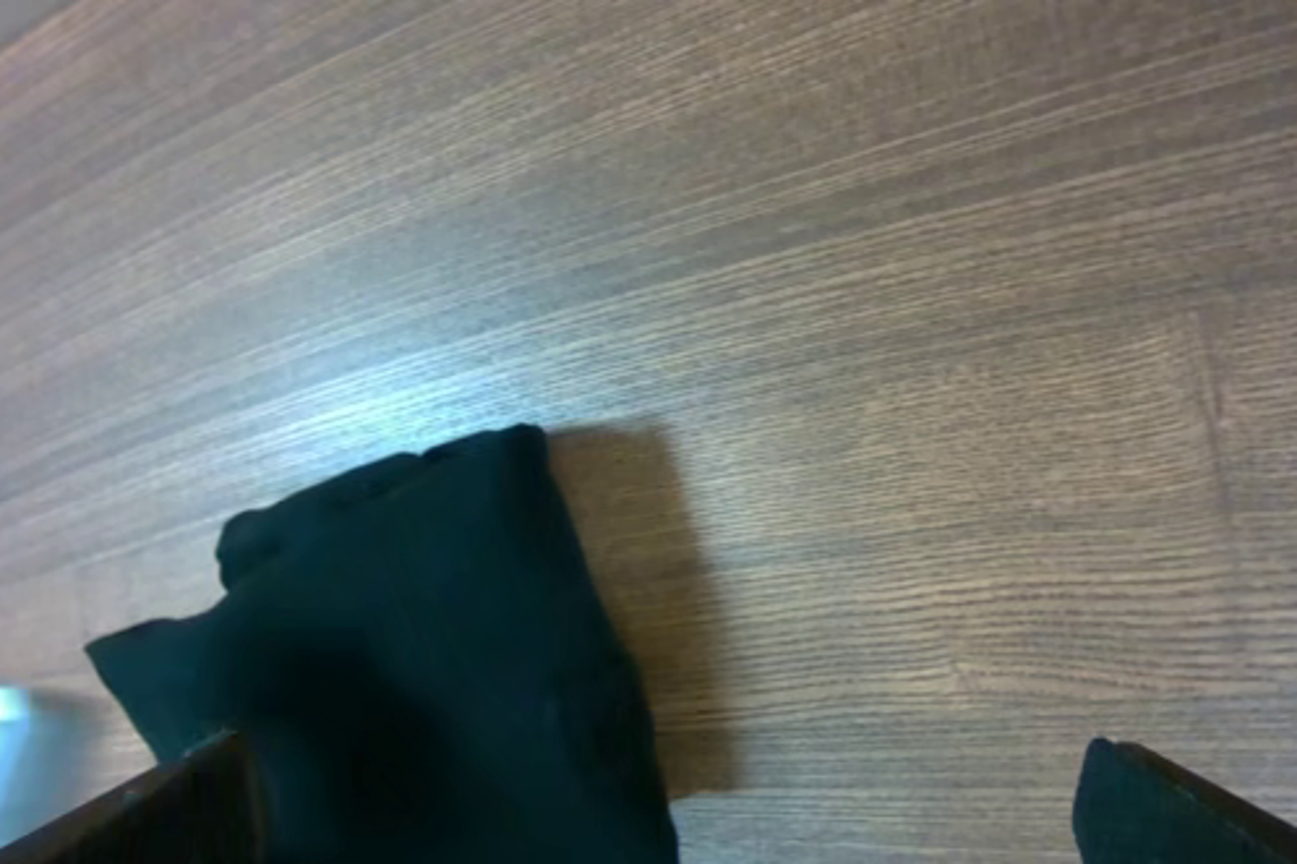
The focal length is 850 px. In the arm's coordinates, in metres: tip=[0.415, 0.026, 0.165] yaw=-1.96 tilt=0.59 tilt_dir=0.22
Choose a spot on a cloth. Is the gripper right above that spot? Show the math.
Cloth: pixel (411, 661)
Going straight down, the gripper lands at: (898, 604)
Error right in the image ≈ -0.152 m
Error up in the image ≈ -0.021 m
Image right, in the arm's axes = (cos(yaw), sin(yaw)) = (cos(-1.96), sin(-1.96)) = (-0.379, -0.925)
Image up, in the arm's axes = (-sin(yaw), cos(yaw)) = (0.925, -0.379)
Move = error right * image right + error up * image up = -0.152 * (-0.379, -0.925) + (-0.021) * (0.925, -0.379) = (0.038, 0.149) m
Target = tip + move = (0.415, 0.026) + (0.038, 0.149) = (0.453, 0.175) m
Length of the move = sqrt(0.038^2 + 0.149^2) = 0.154 m
Lined up (within 0.02 m)? 0.154 >= 0.02, so no
